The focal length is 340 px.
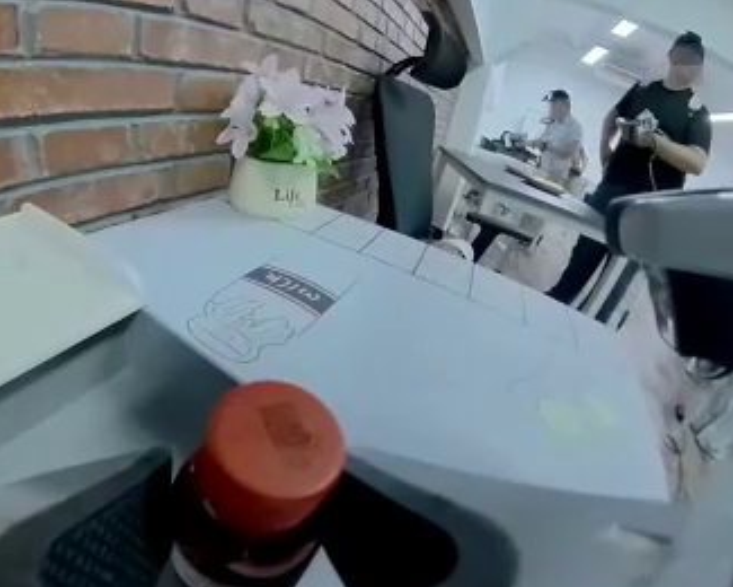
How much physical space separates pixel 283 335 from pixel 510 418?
186 mm

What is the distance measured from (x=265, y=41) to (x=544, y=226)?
12.038 ft

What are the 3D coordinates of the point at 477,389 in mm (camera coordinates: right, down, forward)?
(90, 75, 282)

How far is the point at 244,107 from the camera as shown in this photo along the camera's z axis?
347mm

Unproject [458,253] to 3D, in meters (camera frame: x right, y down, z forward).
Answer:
(0.299, -0.124, 1.152)

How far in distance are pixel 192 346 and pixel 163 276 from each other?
6.82 inches

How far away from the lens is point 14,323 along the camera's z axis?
88mm

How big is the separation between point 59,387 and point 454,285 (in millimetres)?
403

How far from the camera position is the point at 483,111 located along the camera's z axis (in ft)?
8.27

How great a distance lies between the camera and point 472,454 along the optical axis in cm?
22.5

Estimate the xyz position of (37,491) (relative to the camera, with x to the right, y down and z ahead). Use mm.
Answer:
(-62, 43, 42)

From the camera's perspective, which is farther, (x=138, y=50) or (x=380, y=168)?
(x=380, y=168)

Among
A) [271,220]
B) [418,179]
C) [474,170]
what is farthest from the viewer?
[474,170]

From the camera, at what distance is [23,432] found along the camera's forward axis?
0.334ft

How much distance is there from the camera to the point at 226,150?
45.9 centimetres

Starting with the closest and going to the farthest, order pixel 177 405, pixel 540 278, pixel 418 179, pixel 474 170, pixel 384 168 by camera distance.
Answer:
pixel 177 405
pixel 384 168
pixel 418 179
pixel 474 170
pixel 540 278

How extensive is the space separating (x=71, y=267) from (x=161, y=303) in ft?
0.37

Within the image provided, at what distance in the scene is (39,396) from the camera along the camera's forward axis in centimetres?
10.6

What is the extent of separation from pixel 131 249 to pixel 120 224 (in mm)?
69

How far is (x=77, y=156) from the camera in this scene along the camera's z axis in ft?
0.80

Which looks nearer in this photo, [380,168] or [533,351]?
[533,351]

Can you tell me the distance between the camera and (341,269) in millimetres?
377

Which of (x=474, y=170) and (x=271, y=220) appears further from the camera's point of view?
(x=474, y=170)
